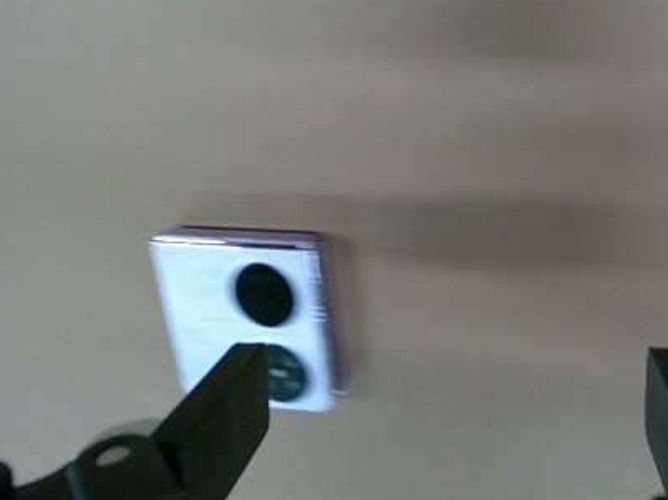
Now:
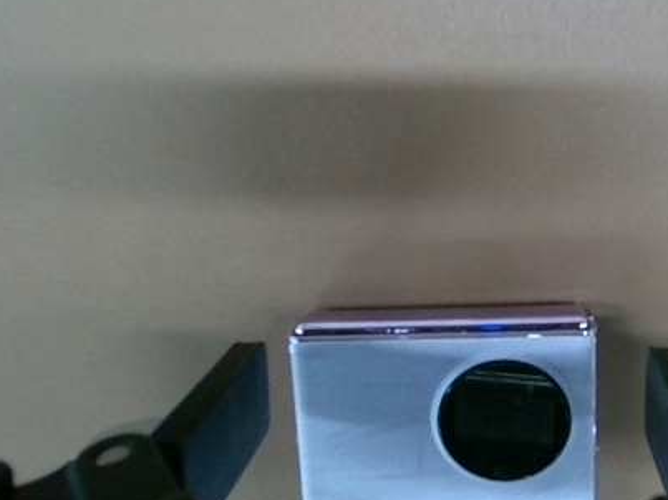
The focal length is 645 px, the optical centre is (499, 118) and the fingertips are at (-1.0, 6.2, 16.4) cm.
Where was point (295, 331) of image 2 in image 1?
[153, 240]
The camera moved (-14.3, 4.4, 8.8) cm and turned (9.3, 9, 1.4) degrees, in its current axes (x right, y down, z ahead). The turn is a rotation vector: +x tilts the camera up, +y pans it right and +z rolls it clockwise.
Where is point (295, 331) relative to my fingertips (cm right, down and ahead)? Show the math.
Same point in image 1: (153, 240)
Lens distortion: small
With the camera's turn undone = (153, 240) rotated by (-9.3, -9, -1.4) degrees = (-8, 385)
Shift in x = -8 - 295 = -303 px
Pixels from centre = -8 - 499 = -507 px
Depth = (focal length × move right - pixels from centre × move ahead) / shift = (645 × (-14.3) - (-507) × 8.8) / (-303) = (-9223.5 - (-4461.6)) / (-303) = -4761.9 / (-303) = 15.7 cm
Right of the camera = (x - centre x) × depth / focal length = (295 - 499) × 15.7 / 645 = -5.0 cm
Down from the camera = (y - centre y) × depth / focal length = (331 - 118) × 15.7 / 645 = 5.2 cm
From the fingertips = (right, down, depth) - fingertips = (-5.0, 5.2, 15.7) - (-1.0, 6.2, 16.4) = (-4.0, -1.0, -0.7) cm
Would the fingertips close on that exact spot? maybe
